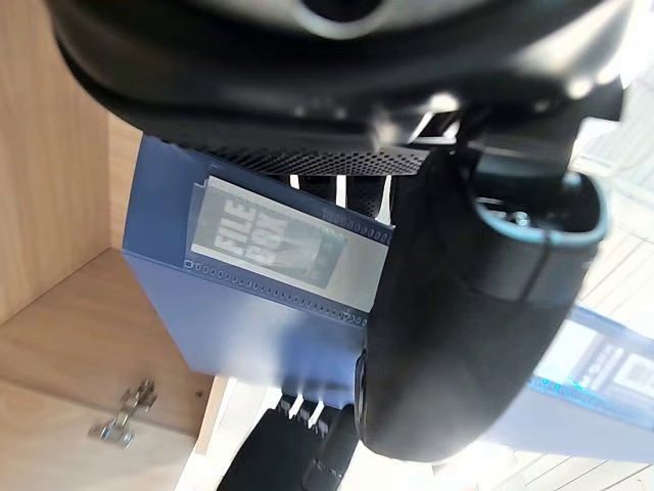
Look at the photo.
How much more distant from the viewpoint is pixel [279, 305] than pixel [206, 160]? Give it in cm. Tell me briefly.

2.1 centimeters farther.

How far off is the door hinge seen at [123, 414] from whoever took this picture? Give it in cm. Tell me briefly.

The depth is 47.3 centimeters.

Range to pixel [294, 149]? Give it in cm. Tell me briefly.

6.6 centimeters from the camera.

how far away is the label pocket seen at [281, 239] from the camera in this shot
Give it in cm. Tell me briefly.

It's 8.8 centimeters away.

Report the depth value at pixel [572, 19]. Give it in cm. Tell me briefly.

Looks like 3.6 centimeters.

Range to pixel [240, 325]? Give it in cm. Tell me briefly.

I'd say 11.6 centimeters.

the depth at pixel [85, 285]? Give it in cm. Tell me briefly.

Looks like 60.7 centimeters.

